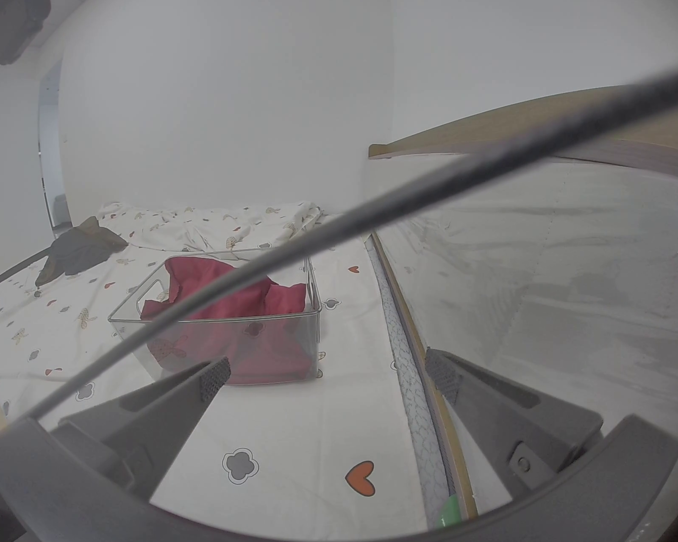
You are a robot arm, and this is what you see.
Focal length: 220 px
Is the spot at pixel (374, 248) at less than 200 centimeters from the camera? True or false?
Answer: true
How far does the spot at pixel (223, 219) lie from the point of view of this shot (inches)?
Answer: 40.0 inches
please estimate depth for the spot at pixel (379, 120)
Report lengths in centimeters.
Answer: 107.3 centimeters
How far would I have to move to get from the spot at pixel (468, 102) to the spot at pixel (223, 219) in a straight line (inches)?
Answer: 43.4 inches
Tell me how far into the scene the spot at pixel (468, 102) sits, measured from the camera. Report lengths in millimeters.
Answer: 367 millimeters
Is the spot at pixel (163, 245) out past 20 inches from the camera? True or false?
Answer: true
